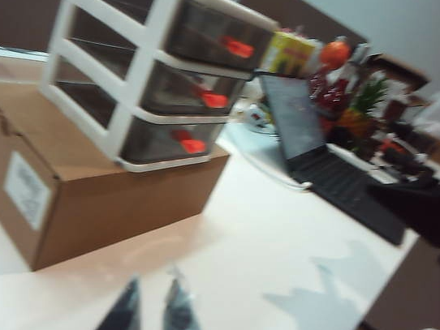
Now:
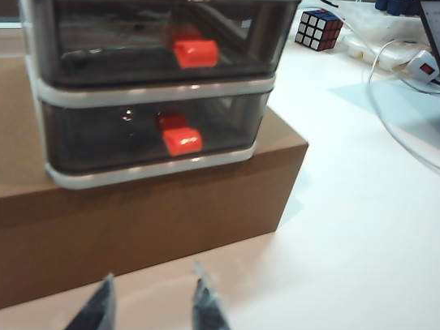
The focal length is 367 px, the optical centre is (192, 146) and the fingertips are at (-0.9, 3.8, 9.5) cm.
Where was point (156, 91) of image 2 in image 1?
[189, 118]
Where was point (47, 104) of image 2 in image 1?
[140, 120]
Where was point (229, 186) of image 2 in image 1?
[194, 178]
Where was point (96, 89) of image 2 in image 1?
[164, 114]
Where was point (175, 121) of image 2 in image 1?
[185, 135]
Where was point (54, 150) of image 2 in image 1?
[127, 148]
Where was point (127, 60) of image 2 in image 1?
[178, 101]
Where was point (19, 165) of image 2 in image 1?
[94, 158]
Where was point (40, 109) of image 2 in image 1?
[128, 123]
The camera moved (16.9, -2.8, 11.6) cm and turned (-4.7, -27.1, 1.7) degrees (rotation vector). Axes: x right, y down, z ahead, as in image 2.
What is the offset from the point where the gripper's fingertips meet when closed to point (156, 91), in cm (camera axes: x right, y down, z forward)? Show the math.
Match in image 1: (189, 118)
Lens distortion: small
With the camera's turn undone = (189, 118) rotated by (4.7, 27.1, -1.7) degrees = (376, 79)
Parallax in x = 376 - 156 = 220 px
Pixels from centre = 376 - 192 = 184 px
Depth = (focal length · move right - pixels from centre · move ahead) / parallax = (367 · 16.9 - 184 · 11.6) / 220 = (6202.3 - 2134.4) / 220 = 4067.9 / 220 = 18.5 cm
Right of the camera = (x - centre x) · depth / focal length = (156 - 192) · 18.5 / 367 = -1.8 cm
Down from the camera = (y - centre y) · depth / focal length = (91 - 146) · 18.5 / 367 = -2.8 cm
Offset = (right, down, depth) - fingertips = (-1.8, -2.8, 18.5) - (-0.9, 3.8, 9.5) = (-0.9, -6.6, 9.0) cm
Between the fingers? no
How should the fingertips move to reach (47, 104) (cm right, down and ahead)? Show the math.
Match in image 1: (140, 120)
Lens distortion: small
With the camera's turn undone = (140, 120) rotated by (4.7, 27.1, -1.7) degrees = (318, 86)
Parallax in x = 318 - 47 = 271 px
Pixels from centre = 318 - 192 = 126 px
Depth = (focal length · move right - pixels from centre · move ahead) / parallax = (367 · 16.9 - 126 · 11.6) / 271 = (6202.3 - 1461.6) / 271 = 4740.7 / 271 = 17.5 cm
Right of the camera = (x - centre x) · depth / focal length = (47 - 192) · 17.5 / 367 = -6.9 cm
Down from the camera = (y - centre y) · depth / focal length = (104 - 146) · 17.5 / 367 = -2.0 cm
Offset = (right, down, depth) - fingertips = (-6.9, -2.0, 17.5) - (-0.9, 3.8, 9.5) = (-6.0, -5.8, 8.0) cm
Between the fingers? no
